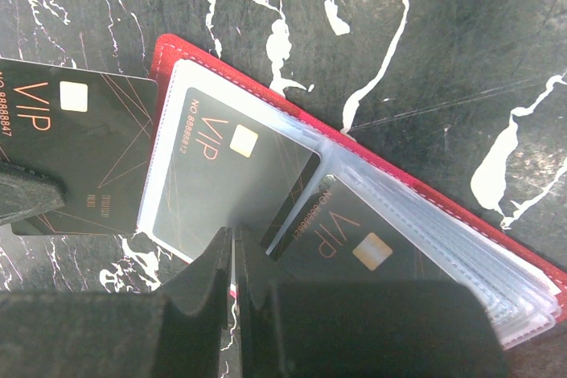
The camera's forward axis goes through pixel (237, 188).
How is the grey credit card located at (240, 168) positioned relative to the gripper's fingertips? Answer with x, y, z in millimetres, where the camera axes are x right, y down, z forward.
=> 9, -25, -21
